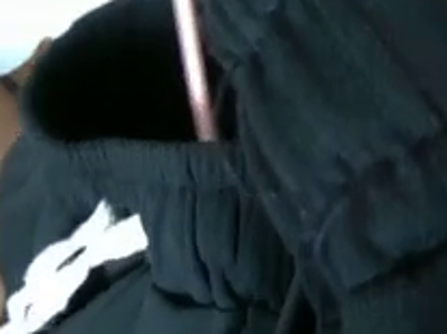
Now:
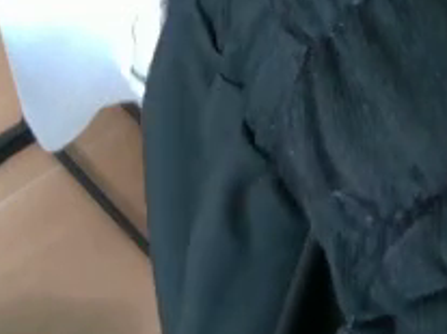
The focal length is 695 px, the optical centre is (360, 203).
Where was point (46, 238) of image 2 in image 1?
out of view
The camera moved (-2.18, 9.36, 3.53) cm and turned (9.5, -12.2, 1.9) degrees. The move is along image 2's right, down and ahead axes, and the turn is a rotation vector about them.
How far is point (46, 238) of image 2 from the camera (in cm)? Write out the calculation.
In image 1: out of view, so can't triangulate
Estimated depth ~ 119.7 cm
